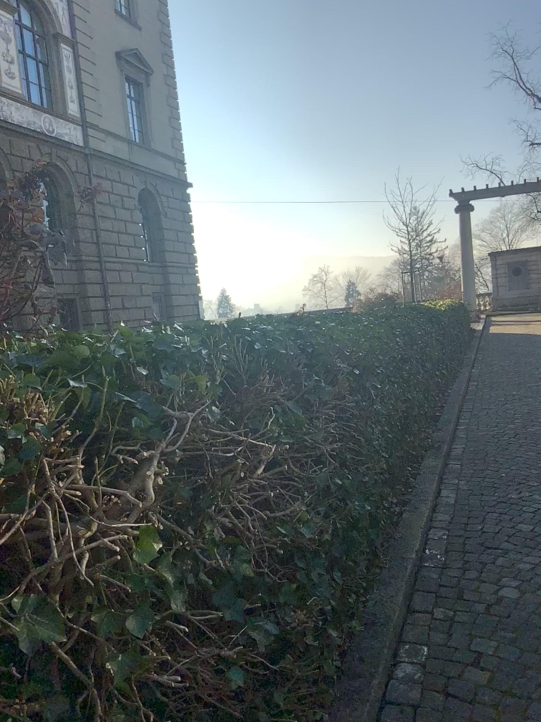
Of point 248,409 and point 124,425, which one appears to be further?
point 248,409

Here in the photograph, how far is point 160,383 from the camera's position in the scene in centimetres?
159

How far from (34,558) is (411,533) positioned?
3.08m

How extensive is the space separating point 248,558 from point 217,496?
26 centimetres

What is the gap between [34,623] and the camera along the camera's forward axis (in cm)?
102

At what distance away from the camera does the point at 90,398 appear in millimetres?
1320

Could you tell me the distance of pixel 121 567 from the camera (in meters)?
1.34

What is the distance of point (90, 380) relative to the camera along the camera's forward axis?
1322mm

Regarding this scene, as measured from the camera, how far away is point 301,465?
2.34 metres

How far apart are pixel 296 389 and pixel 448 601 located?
1.43m

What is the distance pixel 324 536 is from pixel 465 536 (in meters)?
1.83

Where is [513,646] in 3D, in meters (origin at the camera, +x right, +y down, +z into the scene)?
(1.05, 1.26, 2.58)

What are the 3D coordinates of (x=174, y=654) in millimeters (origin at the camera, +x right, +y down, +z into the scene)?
(-216, 687, 1367)

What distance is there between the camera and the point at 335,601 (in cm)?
243

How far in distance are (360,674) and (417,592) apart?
2.70 feet

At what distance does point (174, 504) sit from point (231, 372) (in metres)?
0.66

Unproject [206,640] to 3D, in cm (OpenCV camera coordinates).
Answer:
(-16, 72, 150)

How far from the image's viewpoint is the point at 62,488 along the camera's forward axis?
1.15 metres

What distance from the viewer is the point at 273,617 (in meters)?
1.86
